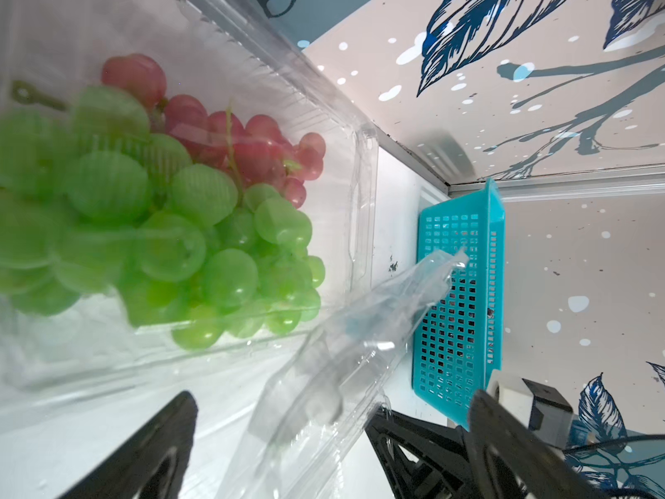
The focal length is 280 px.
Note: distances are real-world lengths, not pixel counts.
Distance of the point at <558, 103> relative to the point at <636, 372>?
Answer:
48.4 cm.
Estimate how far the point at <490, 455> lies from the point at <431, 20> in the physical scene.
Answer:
27.1 cm.
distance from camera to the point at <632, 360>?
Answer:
50.9 cm.
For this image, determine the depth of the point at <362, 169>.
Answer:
31.1 cm.
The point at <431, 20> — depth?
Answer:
22.3 cm.
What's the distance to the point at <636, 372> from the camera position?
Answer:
50.5 cm.
